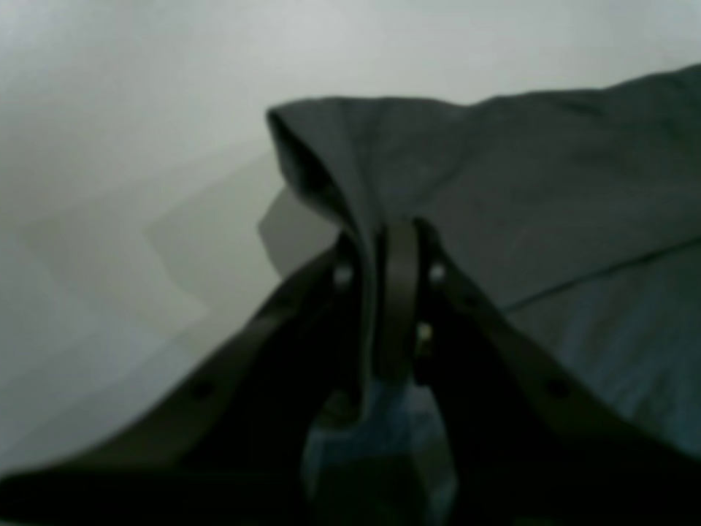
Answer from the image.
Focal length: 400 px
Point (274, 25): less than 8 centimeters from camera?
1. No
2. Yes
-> 1
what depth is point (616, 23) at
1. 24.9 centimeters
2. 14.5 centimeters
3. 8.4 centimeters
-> 2
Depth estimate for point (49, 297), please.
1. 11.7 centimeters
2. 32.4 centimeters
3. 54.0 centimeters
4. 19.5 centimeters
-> 1
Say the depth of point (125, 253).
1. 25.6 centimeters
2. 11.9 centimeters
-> 2
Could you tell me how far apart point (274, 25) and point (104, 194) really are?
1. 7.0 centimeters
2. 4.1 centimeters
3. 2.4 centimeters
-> 1
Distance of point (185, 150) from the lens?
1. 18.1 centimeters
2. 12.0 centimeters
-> 2
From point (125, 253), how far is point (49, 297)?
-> 2.3 centimeters
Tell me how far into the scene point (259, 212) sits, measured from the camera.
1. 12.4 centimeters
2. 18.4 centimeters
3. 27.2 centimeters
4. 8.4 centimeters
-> 1
